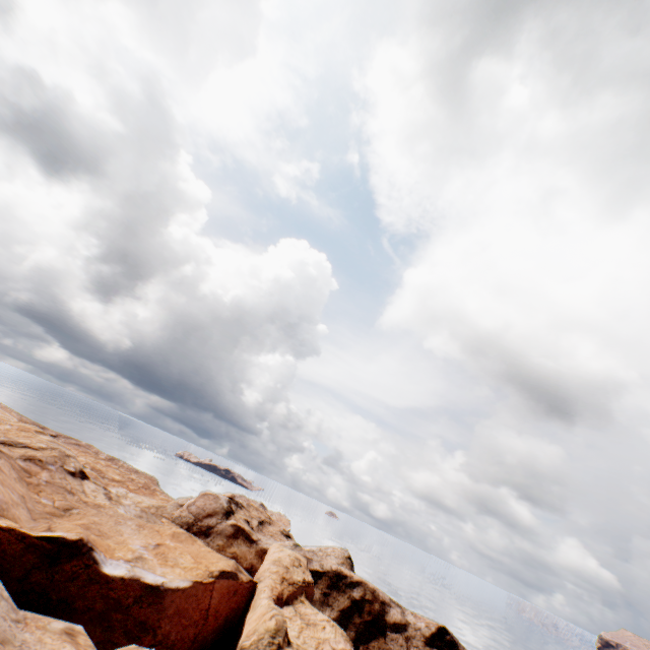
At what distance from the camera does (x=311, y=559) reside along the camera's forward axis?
39.8m

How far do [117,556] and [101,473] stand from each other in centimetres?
3121

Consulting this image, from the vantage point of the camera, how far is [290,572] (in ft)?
102

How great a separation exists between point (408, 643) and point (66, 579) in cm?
3413

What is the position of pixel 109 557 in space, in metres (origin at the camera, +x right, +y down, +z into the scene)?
(-13.31, 14.31, 20.05)

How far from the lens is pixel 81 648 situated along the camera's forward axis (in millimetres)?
13203

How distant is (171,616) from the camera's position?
67.8 feet

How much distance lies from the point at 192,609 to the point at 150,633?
2801mm

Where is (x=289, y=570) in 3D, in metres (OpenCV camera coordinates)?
(-3.34, 23.38, 30.98)

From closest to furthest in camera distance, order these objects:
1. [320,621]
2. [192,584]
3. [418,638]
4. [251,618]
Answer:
[192,584] < [251,618] < [320,621] < [418,638]

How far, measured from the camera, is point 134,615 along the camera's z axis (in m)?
19.4

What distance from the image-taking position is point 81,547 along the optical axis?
61.6ft

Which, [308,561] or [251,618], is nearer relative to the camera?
[251,618]

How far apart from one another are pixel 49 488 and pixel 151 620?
540 inches

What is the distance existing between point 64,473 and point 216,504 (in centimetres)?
2046

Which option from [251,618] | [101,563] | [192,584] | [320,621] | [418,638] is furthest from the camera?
[418,638]

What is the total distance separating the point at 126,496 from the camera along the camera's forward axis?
43.0m

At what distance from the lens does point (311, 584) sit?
31.9 metres

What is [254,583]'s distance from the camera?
28.0 m

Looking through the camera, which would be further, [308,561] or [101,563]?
[308,561]

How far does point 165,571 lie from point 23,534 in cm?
915

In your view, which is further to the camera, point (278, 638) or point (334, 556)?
point (334, 556)

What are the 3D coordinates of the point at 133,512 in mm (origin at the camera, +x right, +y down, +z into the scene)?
(-18979, 18576, 32219)
